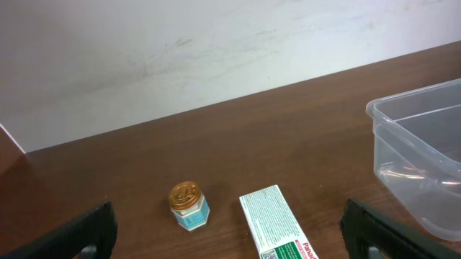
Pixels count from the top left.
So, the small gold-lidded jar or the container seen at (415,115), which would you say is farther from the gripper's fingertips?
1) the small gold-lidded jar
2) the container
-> 2
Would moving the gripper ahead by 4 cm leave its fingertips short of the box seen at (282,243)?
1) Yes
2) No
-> 1
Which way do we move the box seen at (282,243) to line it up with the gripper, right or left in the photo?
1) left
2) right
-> 1
